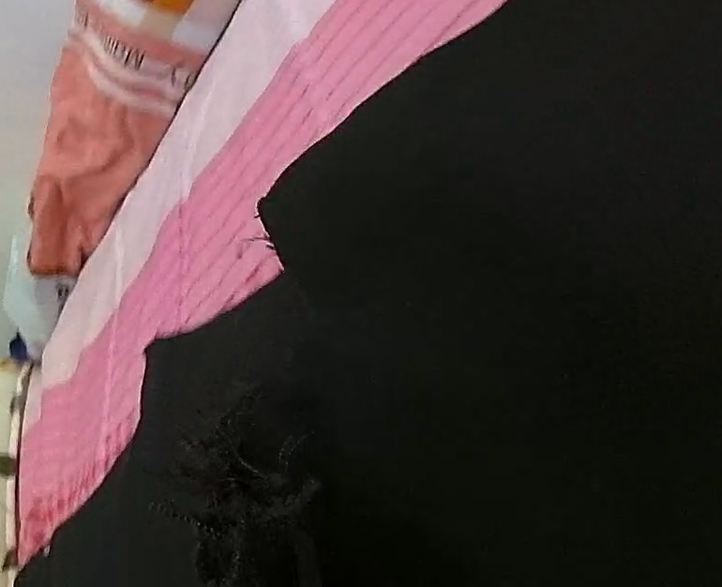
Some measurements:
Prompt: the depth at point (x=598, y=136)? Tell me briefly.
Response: Looking through the camera, point (x=598, y=136) is about 11.6 cm away.

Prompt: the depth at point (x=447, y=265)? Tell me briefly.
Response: Looking through the camera, point (x=447, y=265) is about 14.3 cm away.

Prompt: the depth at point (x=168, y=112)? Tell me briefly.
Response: Looking through the camera, point (x=168, y=112) is about 56.0 cm away.

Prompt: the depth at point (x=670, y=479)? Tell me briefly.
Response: Looking through the camera, point (x=670, y=479) is about 8.7 cm away.

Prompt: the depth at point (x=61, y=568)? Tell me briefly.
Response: Looking through the camera, point (x=61, y=568) is about 34.9 cm away.

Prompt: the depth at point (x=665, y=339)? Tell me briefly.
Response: Looking through the camera, point (x=665, y=339) is about 9.6 cm away.

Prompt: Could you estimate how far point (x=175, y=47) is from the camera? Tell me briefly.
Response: From where the picture was taken, point (x=175, y=47) is about 51.1 cm away.

